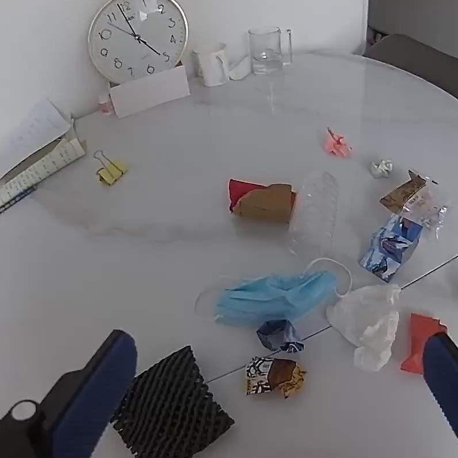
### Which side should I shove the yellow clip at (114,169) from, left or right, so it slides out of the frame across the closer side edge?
right

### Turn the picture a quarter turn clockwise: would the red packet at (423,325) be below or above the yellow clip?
below

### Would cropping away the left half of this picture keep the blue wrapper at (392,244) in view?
yes

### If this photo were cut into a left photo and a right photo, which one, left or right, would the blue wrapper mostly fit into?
right

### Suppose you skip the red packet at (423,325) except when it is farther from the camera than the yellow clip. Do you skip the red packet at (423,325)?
yes

